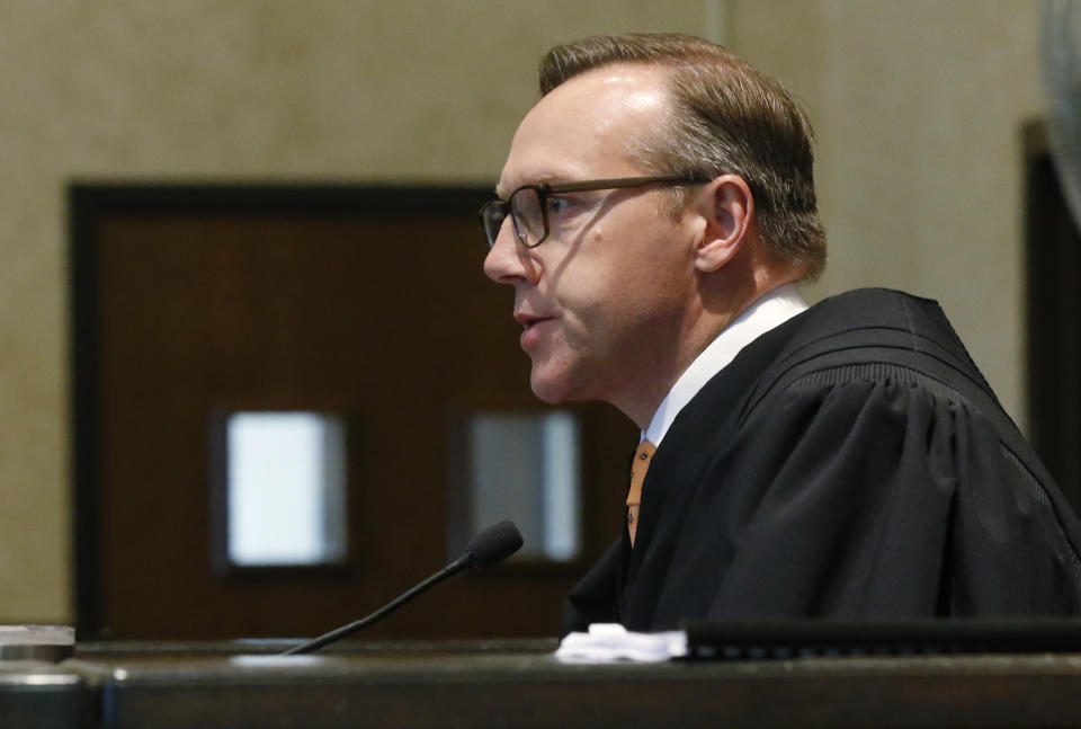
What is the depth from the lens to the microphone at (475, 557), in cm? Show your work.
Edges: (280, 653), (520, 534)
Physical span parallel to the image plane ~ 16.2 cm
Apparent span = sqrt((520 - 280)**2 + (653 - 534)**2) = 268 px
Focal length ~ 6480 px
Distance = focal length * physical span / apparent span = 6480 * 16.2 / 268 = 391.7 cm
